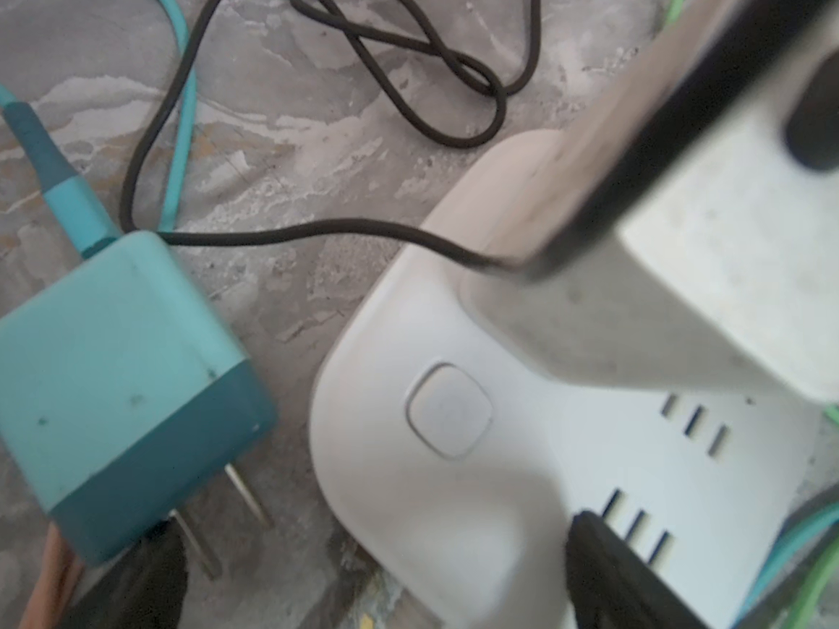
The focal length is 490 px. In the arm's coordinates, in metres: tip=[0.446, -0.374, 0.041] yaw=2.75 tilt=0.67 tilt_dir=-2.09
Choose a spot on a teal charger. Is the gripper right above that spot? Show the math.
Teal charger: pixel (123, 395)
Where the gripper would land: (370, 543)
Gap right in the picture: about -0.046 m
Gap up in the picture: about 0.027 m
Picture right, in the arm's axes = (cos(yaw), sin(yaw)) = (cos(2.75), sin(2.75)) = (-0.924, 0.382)
Picture up, in the arm's axes = (-sin(yaw), cos(yaw)) = (-0.382, -0.924)
Move = gap right * picture right + gap up * picture up = -0.046 * (-0.924, 0.382) + 0.027 * (-0.382, -0.924) = (0.032, -0.043) m
Target = tip + move = (0.446, -0.374) + (0.032, -0.043) = (0.478, -0.417) m
Length of the move = sqrt(0.032^2 + (-0.043)^2) = 0.054 m
Lined up (within 0.02 m)? 0.054 >= 0.02, so no
